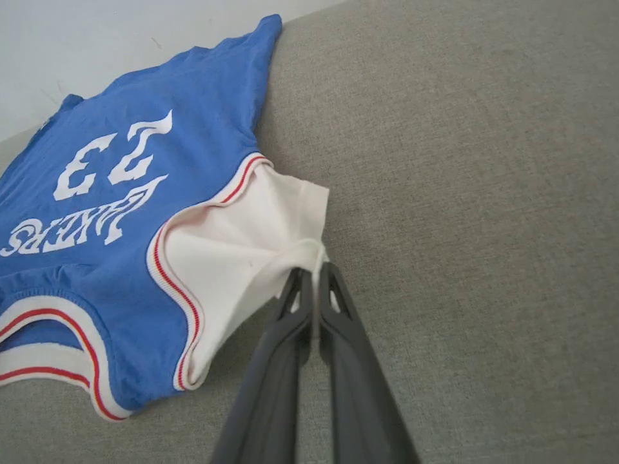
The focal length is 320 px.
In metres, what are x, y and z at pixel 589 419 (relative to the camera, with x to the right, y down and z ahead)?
(0.130, 0.087, 0.138)

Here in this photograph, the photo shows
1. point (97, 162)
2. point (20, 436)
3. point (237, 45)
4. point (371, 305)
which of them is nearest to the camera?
point (371, 305)

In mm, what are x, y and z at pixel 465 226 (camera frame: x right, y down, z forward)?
(90, -3, 182)

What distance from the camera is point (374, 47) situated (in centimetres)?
29.2

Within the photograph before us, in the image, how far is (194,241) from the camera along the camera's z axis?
15.6cm

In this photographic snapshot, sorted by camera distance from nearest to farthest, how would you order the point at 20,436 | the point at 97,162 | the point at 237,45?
the point at 20,436
the point at 97,162
the point at 237,45

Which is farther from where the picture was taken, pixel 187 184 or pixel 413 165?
pixel 187 184

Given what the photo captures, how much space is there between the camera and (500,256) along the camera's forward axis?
0.170 metres

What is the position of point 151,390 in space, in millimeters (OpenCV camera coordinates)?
(-89, 89, 179)

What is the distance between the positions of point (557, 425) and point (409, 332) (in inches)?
3.05

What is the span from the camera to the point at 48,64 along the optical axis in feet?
1.879

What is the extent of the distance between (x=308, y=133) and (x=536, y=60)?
0.592ft

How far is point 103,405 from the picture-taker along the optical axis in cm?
18.5

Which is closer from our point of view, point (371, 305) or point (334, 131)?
point (371, 305)

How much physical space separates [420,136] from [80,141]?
0.361 metres

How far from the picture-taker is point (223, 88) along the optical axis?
31.7cm

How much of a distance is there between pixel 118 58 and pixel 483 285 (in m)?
0.690

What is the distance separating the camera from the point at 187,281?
162mm

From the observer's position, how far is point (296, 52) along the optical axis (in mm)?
331

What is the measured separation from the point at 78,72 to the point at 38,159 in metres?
0.330

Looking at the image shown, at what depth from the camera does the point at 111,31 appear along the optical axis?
53.4cm

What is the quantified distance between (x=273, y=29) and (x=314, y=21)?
0.051 meters

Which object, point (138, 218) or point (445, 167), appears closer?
point (445, 167)
